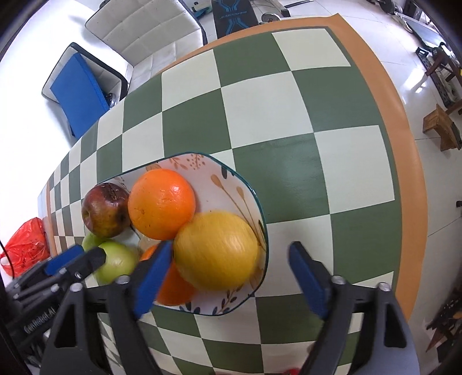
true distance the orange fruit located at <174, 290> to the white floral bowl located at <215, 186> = 98 mm.
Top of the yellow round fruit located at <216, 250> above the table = 61 mm.
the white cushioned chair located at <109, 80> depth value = 631 mm.
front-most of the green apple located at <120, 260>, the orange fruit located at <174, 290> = The orange fruit.
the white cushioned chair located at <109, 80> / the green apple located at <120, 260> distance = 976 mm.
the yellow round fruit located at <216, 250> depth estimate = 108 mm.
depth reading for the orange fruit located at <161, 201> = 128 mm.
